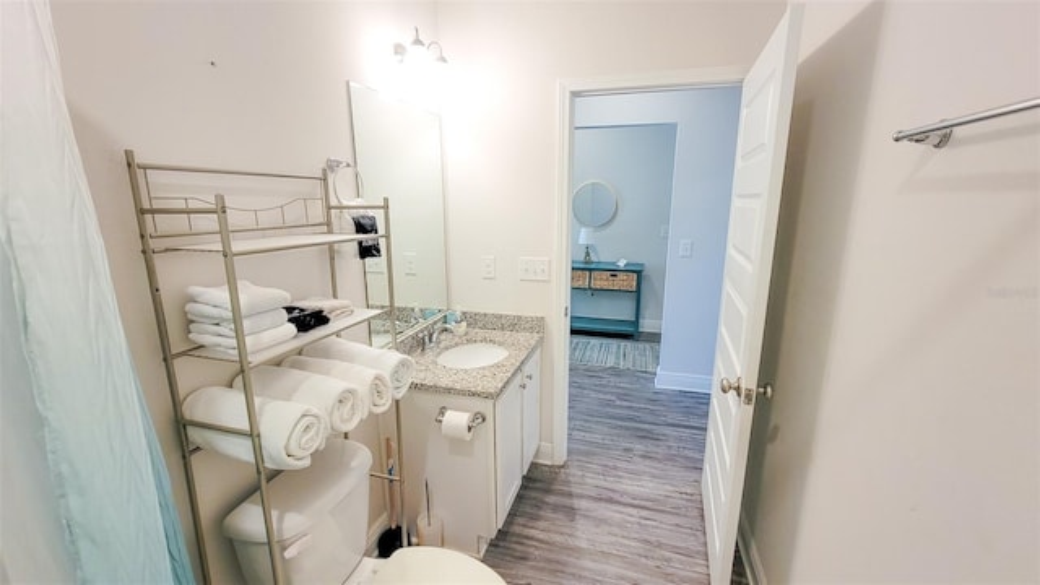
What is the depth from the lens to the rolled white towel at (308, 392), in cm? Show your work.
Edges: (254, 368), (363, 418)
Actual size across the line of sight ≈ 30.8 cm
Apparent size = √((363 − 254)² + (418 − 368)²) = 120 px
Focal length ≈ 430 px
Distance from the camera = focal length × actual size / apparent size = 430 × 30.8 / 120 = 110.4 cm
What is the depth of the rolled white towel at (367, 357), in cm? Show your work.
Edges: (311, 344), (408, 390)
Actual size across the line of sight ≈ 33.8 cm
Apparent size = √((408 − 311)² + (390 − 344)²) = 107 px
Distance from the camera = focal length × actual size / apparent size = 430 × 33.8 / 107 = 135.8 cm
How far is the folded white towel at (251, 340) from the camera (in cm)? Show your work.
Edges: (191, 341), (297, 332)
Actual size across the line of sight ≈ 24.5 cm
Apparent size = √((297 − 191)² + (341 − 332)²) = 106 px
Distance from the camera = focal length × actual size / apparent size = 430 × 24.5 / 106 = 99.4 cm
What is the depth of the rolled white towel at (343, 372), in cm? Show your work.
Edges: (289, 356), (389, 408)
Actual size across the line of sight ≈ 32.4 cm
Apparent size = √((389 − 289)² + (408 − 356)²) = 113 px
Distance from the camera = focal length × actual size / apparent size = 430 × 32.4 / 113 = 123.3 cm
